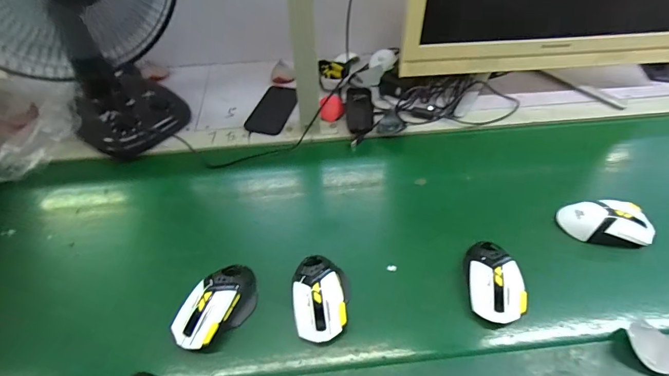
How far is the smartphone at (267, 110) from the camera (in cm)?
73.7
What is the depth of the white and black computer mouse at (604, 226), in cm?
54.6
